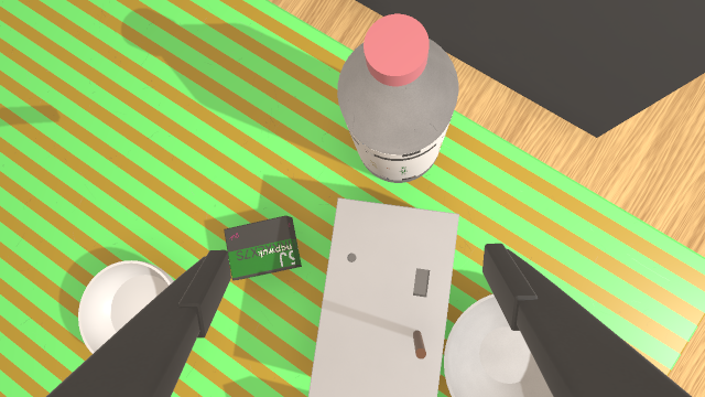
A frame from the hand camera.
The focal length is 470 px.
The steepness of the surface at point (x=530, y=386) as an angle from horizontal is 41°.
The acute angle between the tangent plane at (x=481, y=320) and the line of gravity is 44°.
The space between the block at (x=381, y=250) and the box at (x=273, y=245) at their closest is 3.2 cm.
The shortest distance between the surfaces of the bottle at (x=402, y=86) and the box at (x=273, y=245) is 7.6 cm.
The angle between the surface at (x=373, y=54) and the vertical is 90°.
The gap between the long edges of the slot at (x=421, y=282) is 0.9 cm.
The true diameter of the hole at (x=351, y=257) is 0.6 cm.
